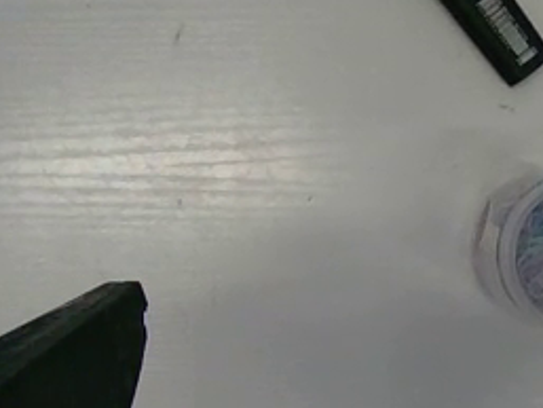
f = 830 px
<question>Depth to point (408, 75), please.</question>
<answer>About 35.6 cm.</answer>
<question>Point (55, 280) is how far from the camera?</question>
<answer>About 35.6 cm.</answer>
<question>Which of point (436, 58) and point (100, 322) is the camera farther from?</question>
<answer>Point (436, 58).</answer>
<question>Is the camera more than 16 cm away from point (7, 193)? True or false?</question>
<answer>True.</answer>
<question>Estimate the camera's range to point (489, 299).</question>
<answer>About 35.4 cm.</answer>
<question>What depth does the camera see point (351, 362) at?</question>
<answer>About 35.4 cm.</answer>
